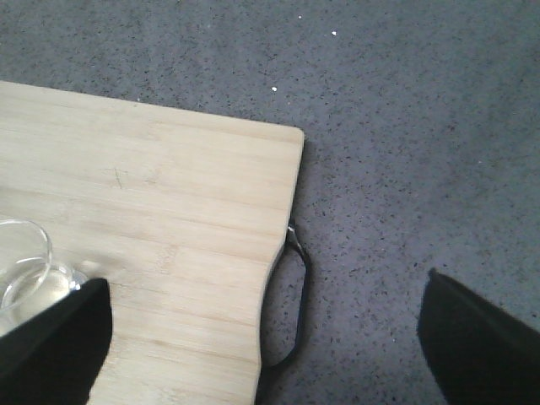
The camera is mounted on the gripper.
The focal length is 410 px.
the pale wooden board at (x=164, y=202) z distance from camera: 28 cm
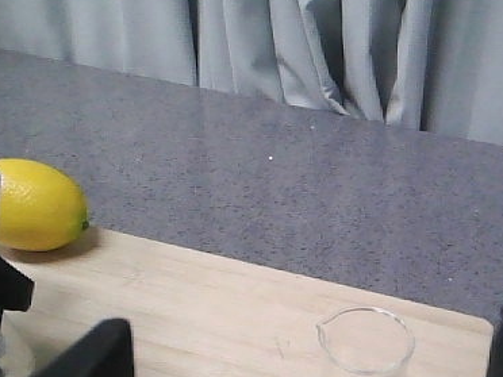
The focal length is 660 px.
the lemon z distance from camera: 45 cm
